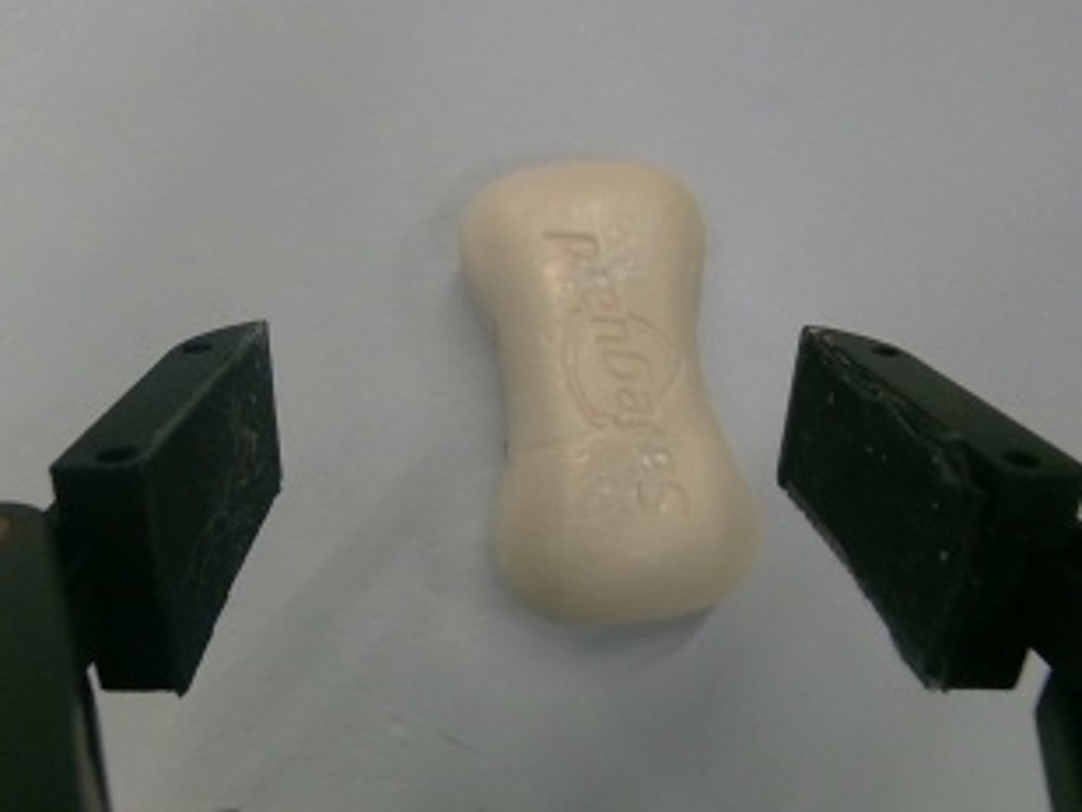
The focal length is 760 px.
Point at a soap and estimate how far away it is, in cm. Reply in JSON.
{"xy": [625, 523], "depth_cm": 13.8}
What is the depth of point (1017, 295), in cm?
18.3
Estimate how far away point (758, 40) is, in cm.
19.4
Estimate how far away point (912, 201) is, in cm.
18.7
